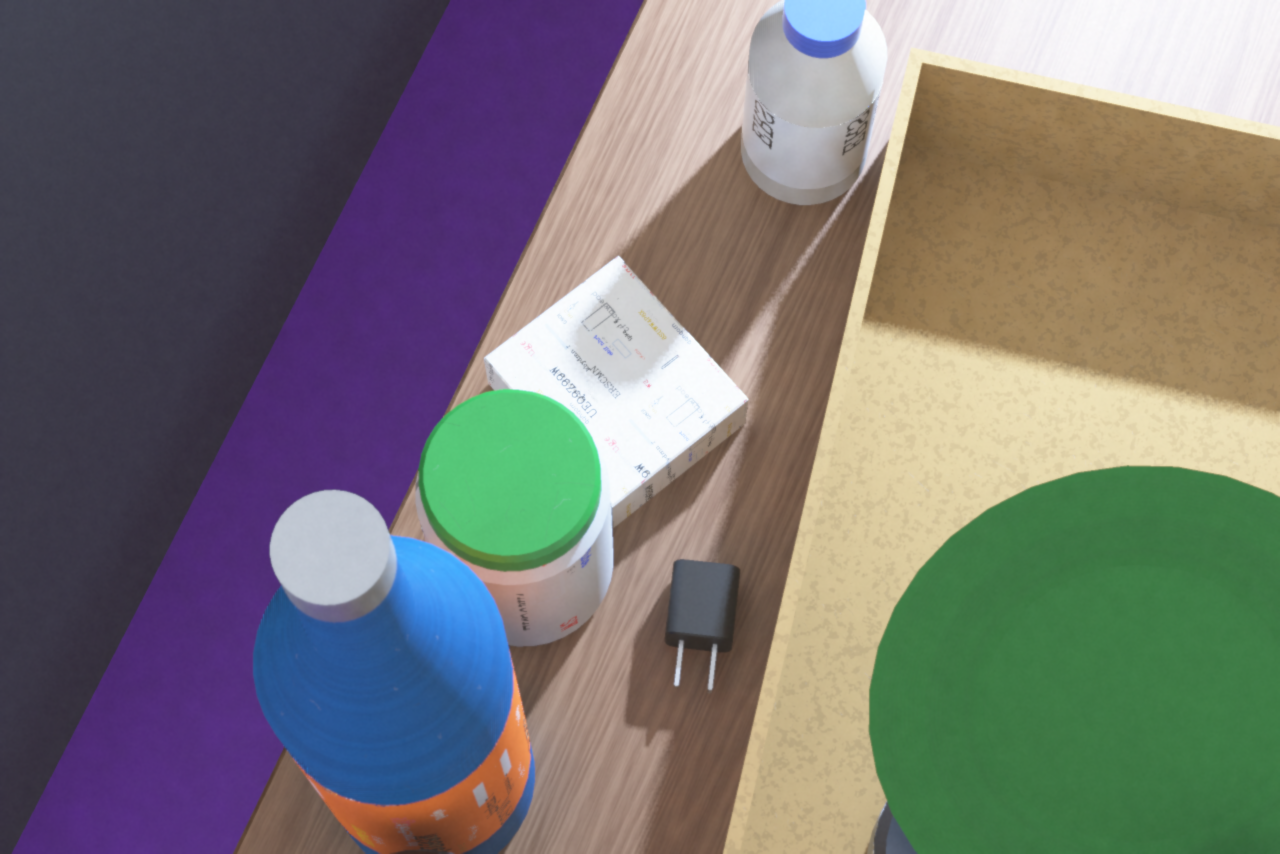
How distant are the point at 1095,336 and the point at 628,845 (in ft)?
0.904

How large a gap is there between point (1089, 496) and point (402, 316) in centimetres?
105.4

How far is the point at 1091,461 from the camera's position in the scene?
2.918 ft

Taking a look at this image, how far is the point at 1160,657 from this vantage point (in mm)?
767

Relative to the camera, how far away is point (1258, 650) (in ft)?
2.497

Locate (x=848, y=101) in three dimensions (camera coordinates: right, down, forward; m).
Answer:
(0.079, -0.123, 0.853)

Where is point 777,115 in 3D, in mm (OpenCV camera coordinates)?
(53, -119, 866)

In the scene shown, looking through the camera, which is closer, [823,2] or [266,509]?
[823,2]

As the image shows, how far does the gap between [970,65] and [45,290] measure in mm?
629

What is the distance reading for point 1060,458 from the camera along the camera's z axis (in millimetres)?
890

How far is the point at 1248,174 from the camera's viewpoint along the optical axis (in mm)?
887

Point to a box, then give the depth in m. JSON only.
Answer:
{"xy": [625, 382], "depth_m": 0.873}

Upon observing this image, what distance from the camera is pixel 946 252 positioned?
920mm

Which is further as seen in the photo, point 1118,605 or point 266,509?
point 266,509

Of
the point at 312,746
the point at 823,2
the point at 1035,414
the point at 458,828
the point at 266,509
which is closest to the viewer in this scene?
the point at 312,746

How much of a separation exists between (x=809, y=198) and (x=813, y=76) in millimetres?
89

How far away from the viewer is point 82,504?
1.471 meters

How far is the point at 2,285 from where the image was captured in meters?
1.230
